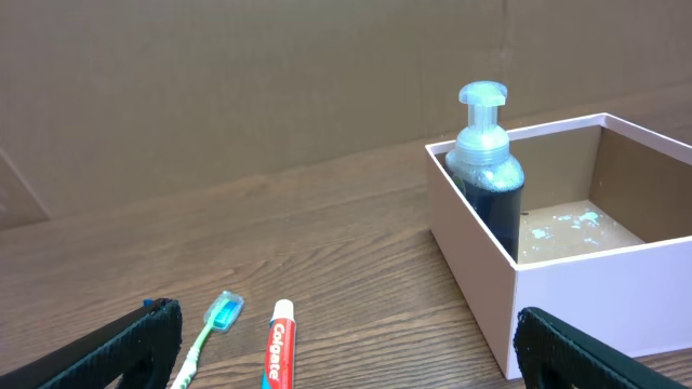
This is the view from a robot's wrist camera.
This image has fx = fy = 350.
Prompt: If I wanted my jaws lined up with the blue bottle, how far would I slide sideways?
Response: I'd say 10.8 cm right.

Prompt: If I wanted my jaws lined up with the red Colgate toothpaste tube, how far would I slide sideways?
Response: I'd say 5.2 cm left.

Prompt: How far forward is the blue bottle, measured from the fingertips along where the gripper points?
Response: Something like 18.4 cm.

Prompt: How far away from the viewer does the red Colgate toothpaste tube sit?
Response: Around 25.6 cm.

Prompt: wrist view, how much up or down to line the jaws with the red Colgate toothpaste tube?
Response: Moving 15.6 cm down aligns it.

